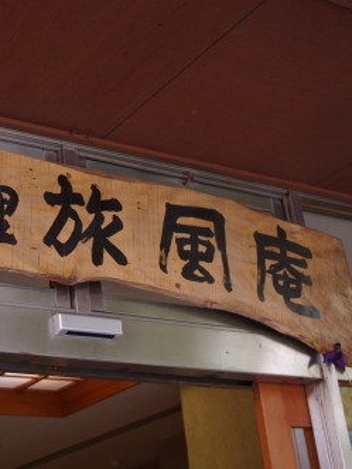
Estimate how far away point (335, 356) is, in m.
3.108
